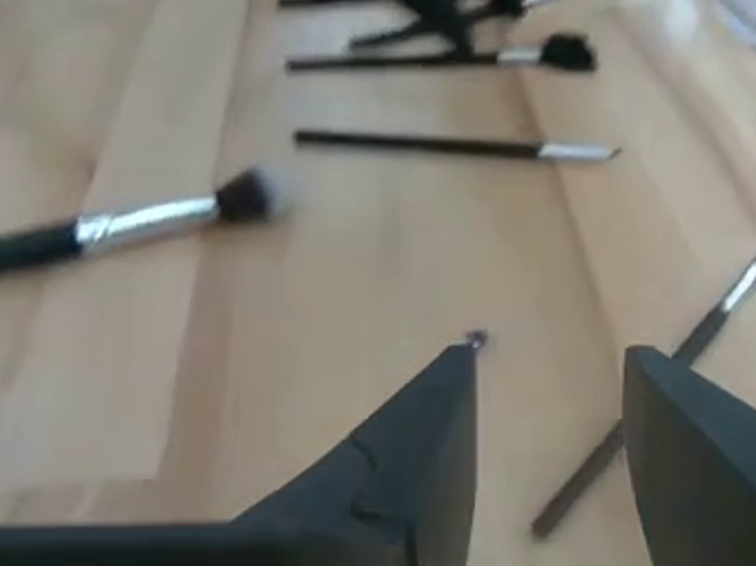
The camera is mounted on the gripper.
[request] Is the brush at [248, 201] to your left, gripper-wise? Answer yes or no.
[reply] yes
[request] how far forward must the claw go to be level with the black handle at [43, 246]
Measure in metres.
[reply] about 0.131 m
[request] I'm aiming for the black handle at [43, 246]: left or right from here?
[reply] left
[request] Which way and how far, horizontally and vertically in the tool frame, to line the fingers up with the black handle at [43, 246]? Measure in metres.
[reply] left 0.159 m; down 0.026 m
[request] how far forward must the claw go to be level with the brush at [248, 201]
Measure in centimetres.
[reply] about 15.9 cm
